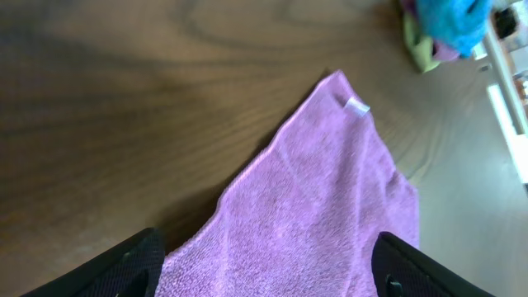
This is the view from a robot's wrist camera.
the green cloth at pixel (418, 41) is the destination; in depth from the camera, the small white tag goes farther
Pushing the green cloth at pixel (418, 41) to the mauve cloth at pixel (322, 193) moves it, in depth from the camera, closer
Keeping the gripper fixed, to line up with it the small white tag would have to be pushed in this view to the left.
